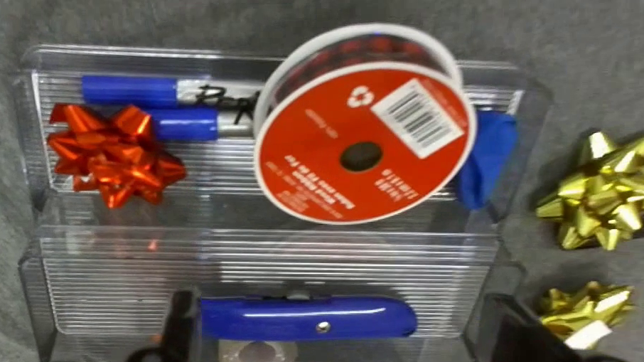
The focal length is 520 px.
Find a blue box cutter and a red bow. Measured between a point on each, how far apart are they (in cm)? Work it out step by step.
Blue box cutter: pixel (308, 316), depth ~ 28.9 cm
Red bow: pixel (116, 156), depth ~ 24.6 cm
Offset in the image plane ~ 12.5 cm
Depth offset = 28.9 - 24.6 = 4.3 cm
Distance = sqrt(offset in the image plane**2 + depth offset**2) = sqrt(12.5**2 + 4.3**2) = 13.2 cm
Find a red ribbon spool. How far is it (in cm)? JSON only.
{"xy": [312, 143], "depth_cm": 23.0}
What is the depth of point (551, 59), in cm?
26.6
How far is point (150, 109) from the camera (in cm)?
25.0
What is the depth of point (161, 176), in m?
0.26
